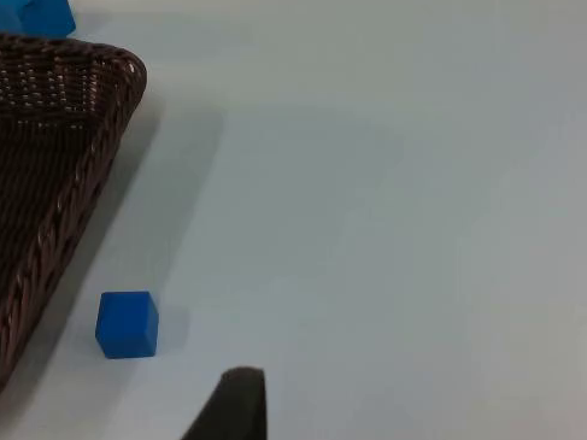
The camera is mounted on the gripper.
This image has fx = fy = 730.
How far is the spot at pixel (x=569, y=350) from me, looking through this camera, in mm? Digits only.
446
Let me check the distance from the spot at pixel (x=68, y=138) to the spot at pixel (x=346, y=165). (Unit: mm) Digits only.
215
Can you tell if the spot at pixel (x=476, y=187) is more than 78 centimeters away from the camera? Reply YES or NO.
NO.
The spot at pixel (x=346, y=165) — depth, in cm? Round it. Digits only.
56
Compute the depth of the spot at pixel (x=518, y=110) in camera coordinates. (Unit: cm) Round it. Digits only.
59
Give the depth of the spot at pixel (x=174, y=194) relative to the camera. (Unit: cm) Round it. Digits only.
54
